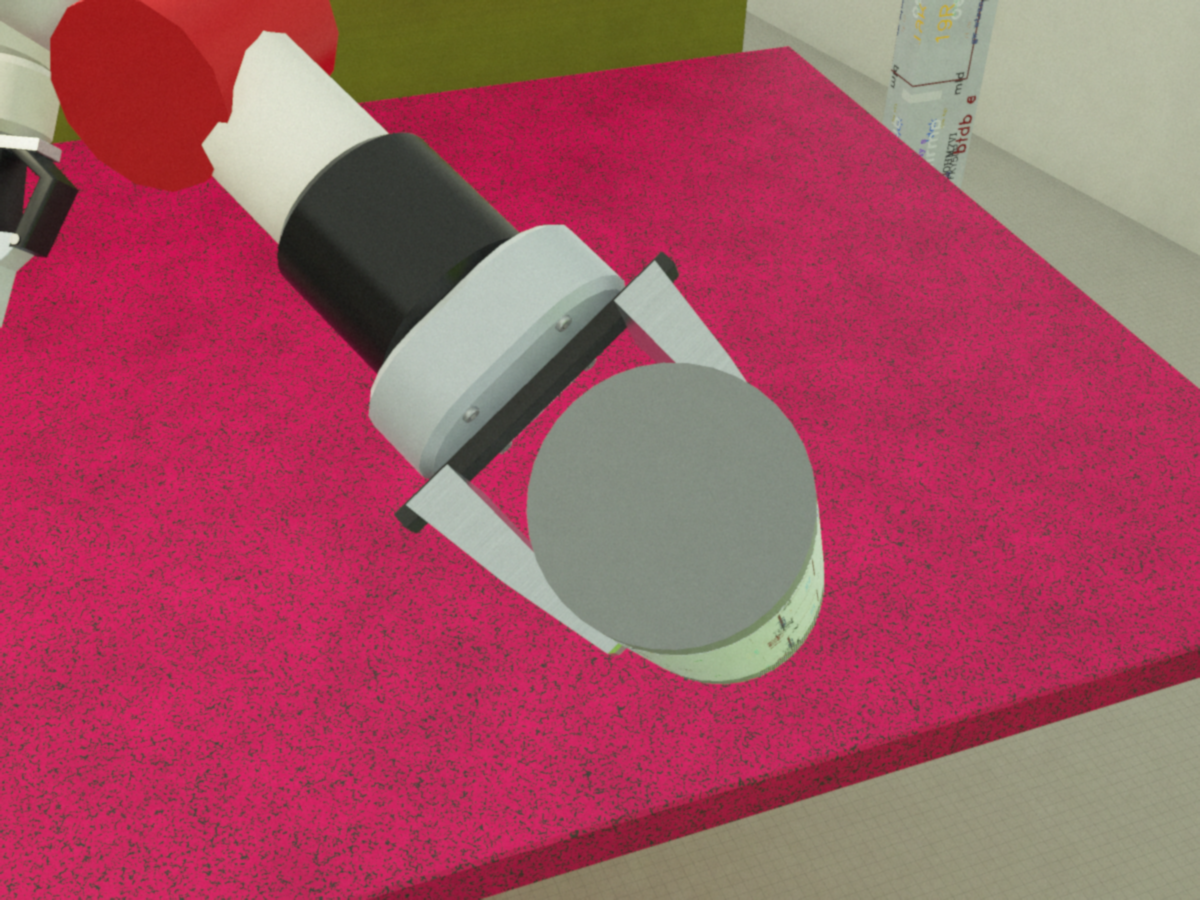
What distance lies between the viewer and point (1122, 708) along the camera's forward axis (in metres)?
1.99

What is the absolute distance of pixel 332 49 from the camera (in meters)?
0.47

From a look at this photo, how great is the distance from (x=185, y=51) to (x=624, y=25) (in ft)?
3.79

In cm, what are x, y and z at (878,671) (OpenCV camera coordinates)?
(14.8, 11.8, 79.5)

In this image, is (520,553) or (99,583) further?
(99,583)

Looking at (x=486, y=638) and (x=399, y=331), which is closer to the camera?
(x=399, y=331)

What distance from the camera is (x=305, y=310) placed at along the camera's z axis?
41.56 inches

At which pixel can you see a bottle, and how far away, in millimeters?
[681,521], 302 millimeters

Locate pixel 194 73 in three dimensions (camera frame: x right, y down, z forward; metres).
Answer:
(-0.112, -0.104, 0.412)

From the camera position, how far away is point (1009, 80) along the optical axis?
3.22m

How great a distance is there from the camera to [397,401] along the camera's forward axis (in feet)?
1.29

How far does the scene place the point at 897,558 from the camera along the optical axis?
86.7 cm

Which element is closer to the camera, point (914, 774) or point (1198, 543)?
point (1198, 543)

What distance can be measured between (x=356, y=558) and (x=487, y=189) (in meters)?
0.45

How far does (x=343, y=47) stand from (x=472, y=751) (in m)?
0.87

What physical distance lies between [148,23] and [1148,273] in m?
2.76

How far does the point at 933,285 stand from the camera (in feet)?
3.64

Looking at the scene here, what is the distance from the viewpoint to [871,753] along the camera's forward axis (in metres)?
0.76
